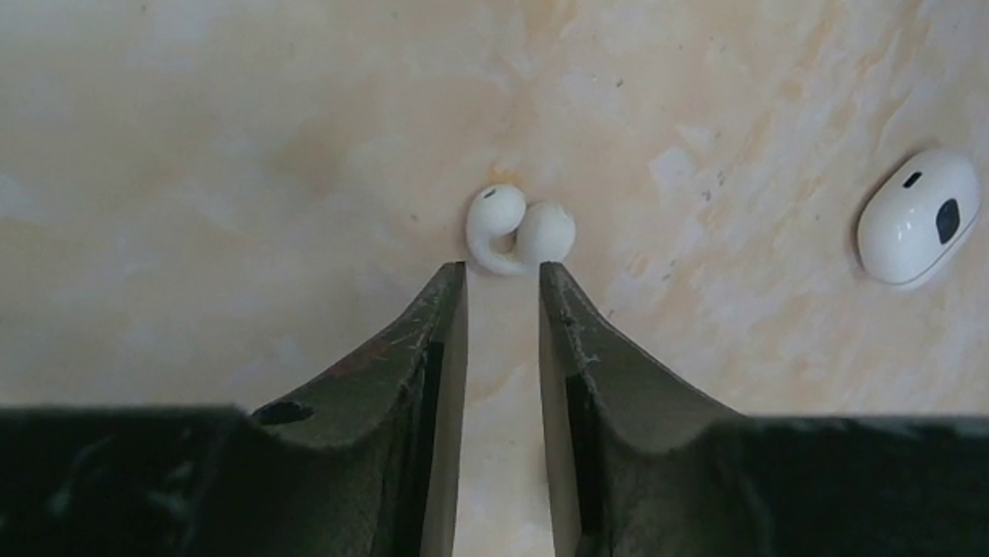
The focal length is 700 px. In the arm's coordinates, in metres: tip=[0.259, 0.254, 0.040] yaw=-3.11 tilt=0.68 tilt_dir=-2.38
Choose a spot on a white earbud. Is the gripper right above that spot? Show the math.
White earbud: at (499, 213)
Going straight down, the gripper lands at: (445, 233)
Error right in the picture ≈ 0.010 m
Error up in the picture ≈ 0.007 m
Picture right, in the arm's axes = (cos(yaw), sin(yaw)) = (cos(-3.11), sin(-3.11)) = (-1.000, -0.032)
Picture up, in the arm's axes = (-sin(yaw), cos(yaw)) = (0.032, -1.000)
Move = error right × picture right + error up × picture up = 0.010 × (-1.000, -0.032) + 0.007 × (0.032, -1.000) = (-0.010, -0.007) m
New position = tip + move = (0.259, 0.254) + (-0.010, -0.007) = (0.249, 0.247) m
Length of the move = √((-0.010)² + (-0.007)²) = 0.012 m
Lined up (within 0.02 m)? 0.012 < 0.02, so yes
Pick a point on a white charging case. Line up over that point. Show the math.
White charging case: at (917, 218)
Going straight down, the gripper lands at: (445, 233)
Error right in the picture ≈ 0.170 m
Error up in the picture ≈ -0.029 m (measured in the arm's xy plane; from this camera angle, the point appears above the landing spot)
Picture right, in the arm's axes = (cos(yaw), sin(yaw)) = (cos(-3.11), sin(-3.11)) = (-1.000, -0.032)
Picture up, in the arm's axes = (-sin(yaw), cos(yaw)) = (0.032, -1.000)
Move = error right × picture right + error up × picture up = 0.170 × (-1.000, -0.032) + (-0.029) × (0.032, -1.000) = (-0.171, 0.024) m
New position = tip + move = (0.259, 0.254) + (-0.171, 0.024) = (0.088, 0.278) m
Length of the move = √((-0.171)² + 0.024²) = 0.173 m
Lined up already (within 0.02 m)? 0.173 ≥ 0.02, so no
